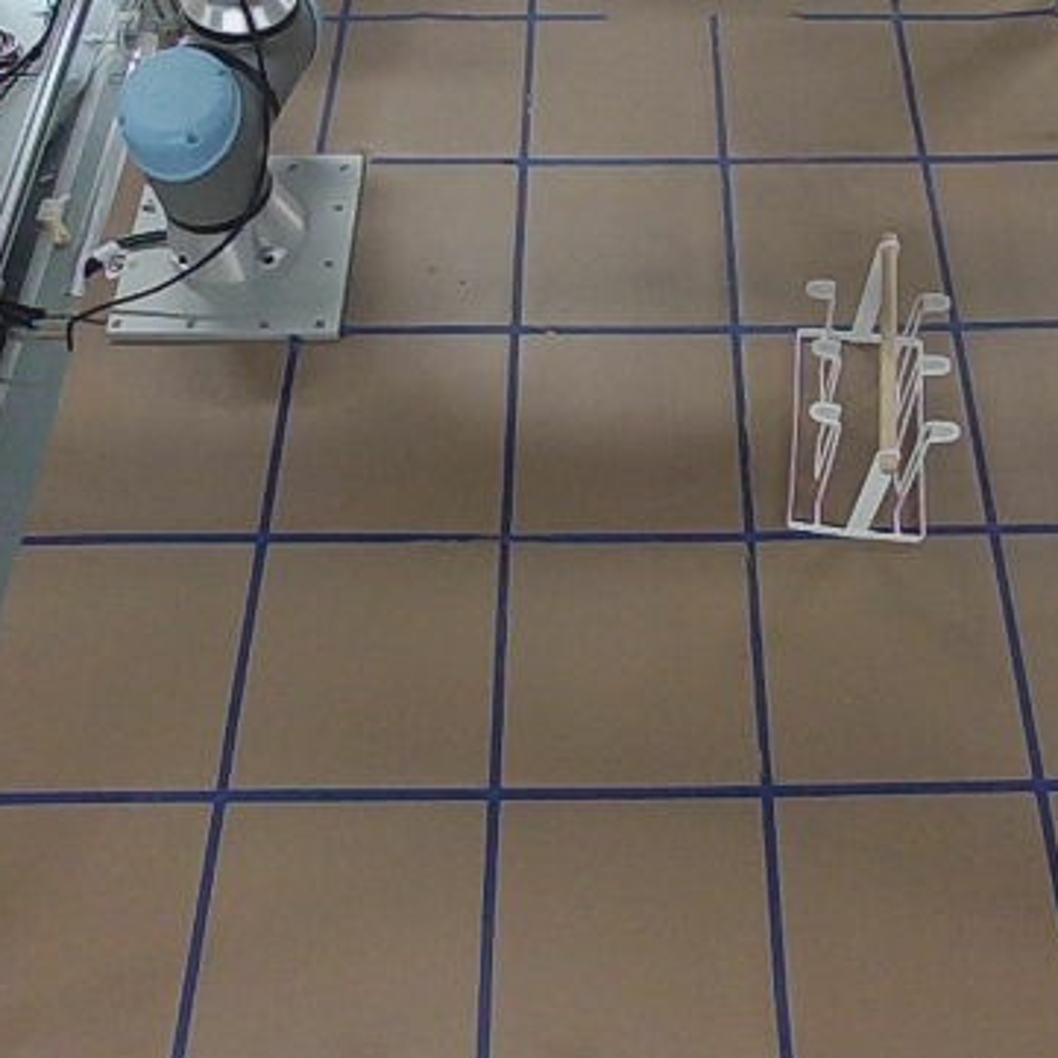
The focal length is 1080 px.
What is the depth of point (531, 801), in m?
0.943
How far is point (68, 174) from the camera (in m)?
2.323
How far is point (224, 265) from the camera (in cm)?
115.4
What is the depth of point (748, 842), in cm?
92.4
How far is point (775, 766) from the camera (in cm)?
95.5
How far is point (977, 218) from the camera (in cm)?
125.4
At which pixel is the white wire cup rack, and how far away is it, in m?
(860, 405), 1.124 m
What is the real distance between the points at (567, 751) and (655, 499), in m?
0.257
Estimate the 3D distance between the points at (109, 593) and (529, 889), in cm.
48.5
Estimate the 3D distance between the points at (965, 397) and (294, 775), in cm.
75.3
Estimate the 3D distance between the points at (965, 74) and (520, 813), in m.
1.017
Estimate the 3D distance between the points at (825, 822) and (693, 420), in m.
0.403
